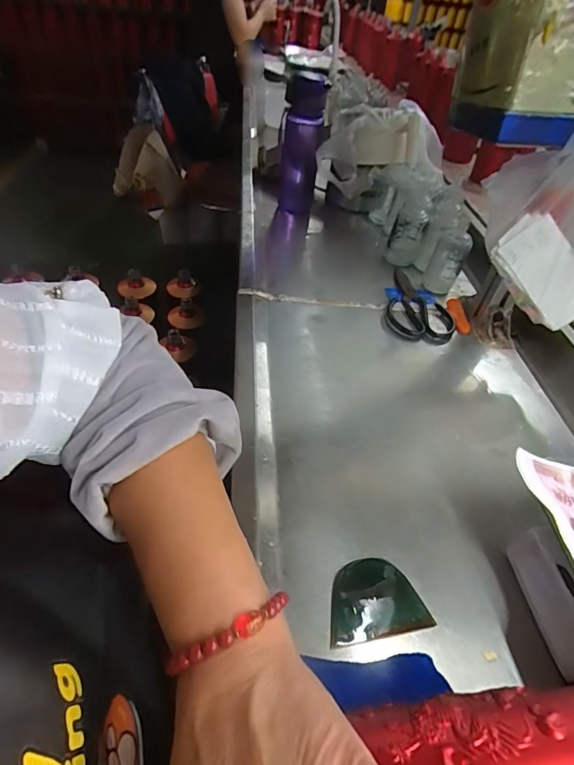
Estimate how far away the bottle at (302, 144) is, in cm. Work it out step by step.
Edges: (310, 71), (292, 215)
True size ≈ 28.2 cm
Apparent size = √((310 - 292)² + (215 - 71)²) = 145 px
Focal length ≈ 430 px
Depth = focal length · true size / apparent size = 430 · 28.2 / 145 = 83.6 cm
